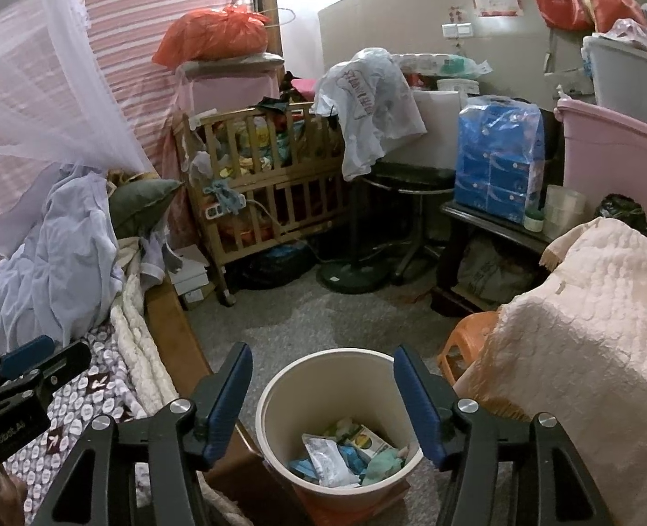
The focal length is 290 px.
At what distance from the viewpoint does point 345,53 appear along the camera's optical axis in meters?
1.623

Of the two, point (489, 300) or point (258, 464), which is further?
point (489, 300)

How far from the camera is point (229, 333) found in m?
1.089

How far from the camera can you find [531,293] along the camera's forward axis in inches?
13.46

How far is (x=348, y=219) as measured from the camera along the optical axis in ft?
4.797

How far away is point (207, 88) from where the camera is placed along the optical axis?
1094mm

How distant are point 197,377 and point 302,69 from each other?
2.130m

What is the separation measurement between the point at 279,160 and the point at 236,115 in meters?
0.274

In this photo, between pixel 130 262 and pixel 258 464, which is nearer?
pixel 258 464

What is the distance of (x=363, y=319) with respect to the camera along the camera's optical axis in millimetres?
1106

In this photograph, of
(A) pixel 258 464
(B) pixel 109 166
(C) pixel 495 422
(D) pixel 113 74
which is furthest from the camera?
(D) pixel 113 74

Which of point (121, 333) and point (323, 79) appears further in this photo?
point (323, 79)

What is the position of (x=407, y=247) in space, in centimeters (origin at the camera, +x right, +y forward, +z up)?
(43.1, 143.3, 8.3)

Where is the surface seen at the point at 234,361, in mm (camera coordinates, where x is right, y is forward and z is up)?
(-35, 104, -38)

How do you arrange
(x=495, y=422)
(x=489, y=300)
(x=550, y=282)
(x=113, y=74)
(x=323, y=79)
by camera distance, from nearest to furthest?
(x=495, y=422) → (x=550, y=282) → (x=489, y=300) → (x=323, y=79) → (x=113, y=74)

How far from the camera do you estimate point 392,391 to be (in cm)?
46.8

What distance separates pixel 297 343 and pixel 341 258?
57.4cm

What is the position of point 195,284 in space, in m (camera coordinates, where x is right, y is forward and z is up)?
(-0.580, 1.214, -0.094)

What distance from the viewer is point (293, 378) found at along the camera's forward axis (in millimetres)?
459

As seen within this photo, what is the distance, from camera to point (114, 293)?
43.1cm

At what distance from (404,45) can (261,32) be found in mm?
815

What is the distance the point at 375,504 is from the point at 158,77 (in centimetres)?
206.7

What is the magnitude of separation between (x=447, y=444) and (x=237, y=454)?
271 millimetres
